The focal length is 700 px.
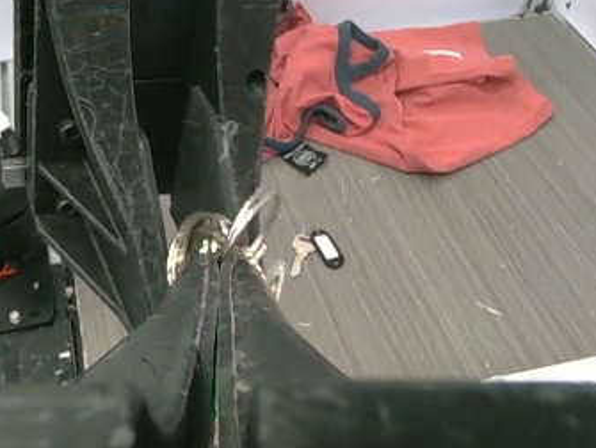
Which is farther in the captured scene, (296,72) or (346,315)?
(296,72)

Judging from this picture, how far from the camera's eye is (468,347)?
25.47 inches

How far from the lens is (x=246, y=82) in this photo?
203mm

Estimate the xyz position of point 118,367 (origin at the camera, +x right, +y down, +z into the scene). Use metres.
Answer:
(-0.022, 0.018, 0.085)

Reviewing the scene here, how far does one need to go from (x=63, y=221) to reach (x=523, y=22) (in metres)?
0.898

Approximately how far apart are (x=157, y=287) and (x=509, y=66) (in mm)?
743

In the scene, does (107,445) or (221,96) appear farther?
(221,96)

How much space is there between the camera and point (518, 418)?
35 mm

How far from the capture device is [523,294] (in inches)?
27.09

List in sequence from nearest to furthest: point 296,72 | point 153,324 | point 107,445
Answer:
1. point 107,445
2. point 153,324
3. point 296,72

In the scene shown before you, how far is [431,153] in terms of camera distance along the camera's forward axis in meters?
0.783

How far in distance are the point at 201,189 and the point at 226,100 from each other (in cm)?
3.0

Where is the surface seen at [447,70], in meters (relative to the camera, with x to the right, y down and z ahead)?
(0.176, -0.184, 0.844)

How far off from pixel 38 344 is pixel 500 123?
559mm

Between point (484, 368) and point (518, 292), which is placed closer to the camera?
point (484, 368)

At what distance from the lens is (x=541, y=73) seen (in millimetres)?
910

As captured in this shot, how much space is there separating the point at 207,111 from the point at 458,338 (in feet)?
1.633

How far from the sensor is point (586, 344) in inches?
25.92

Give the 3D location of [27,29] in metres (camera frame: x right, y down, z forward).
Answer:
(-0.079, -0.057, 0.194)

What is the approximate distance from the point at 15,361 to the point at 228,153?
1.573ft

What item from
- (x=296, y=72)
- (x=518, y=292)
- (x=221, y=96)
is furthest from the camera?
(x=296, y=72)

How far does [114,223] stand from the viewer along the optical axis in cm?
19.3

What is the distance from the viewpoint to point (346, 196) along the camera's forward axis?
0.752 m
